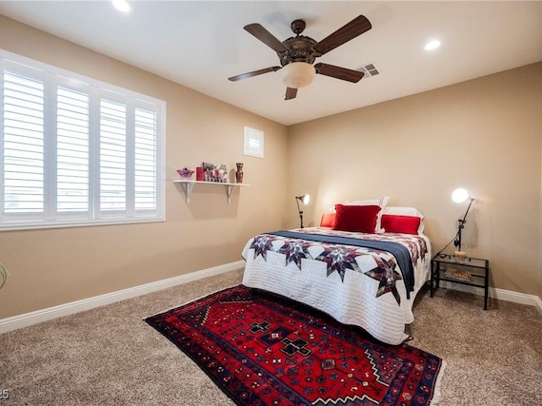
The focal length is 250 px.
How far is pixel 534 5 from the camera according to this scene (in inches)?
80.7

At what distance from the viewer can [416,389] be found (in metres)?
1.57

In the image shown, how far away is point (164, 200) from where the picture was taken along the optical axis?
124 inches

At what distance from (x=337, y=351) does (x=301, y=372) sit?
0.38 metres

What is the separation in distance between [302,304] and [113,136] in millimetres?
2708

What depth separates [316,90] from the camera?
3.50 meters

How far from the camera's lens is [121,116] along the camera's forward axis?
109 inches

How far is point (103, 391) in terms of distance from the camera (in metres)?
1.47

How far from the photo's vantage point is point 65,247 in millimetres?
2368

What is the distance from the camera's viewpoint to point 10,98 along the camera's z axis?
81.0 inches

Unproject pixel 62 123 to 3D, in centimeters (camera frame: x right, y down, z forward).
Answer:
(-199, -76, 232)

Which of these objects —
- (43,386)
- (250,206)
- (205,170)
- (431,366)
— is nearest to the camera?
(43,386)

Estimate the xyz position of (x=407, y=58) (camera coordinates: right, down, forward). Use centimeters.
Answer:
(143, -153, 274)

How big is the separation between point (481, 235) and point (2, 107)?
5093 millimetres

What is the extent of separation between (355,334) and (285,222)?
3.08m

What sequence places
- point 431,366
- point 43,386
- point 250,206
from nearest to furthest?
1. point 43,386
2. point 431,366
3. point 250,206

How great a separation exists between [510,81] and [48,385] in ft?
16.6

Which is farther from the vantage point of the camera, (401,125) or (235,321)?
(401,125)

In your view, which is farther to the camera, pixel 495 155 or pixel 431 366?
pixel 495 155

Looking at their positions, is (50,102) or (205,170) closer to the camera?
(50,102)

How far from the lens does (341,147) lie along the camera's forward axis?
4.39 meters

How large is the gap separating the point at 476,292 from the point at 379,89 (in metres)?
2.83

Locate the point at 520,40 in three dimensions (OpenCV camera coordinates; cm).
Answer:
(233, -153, 248)
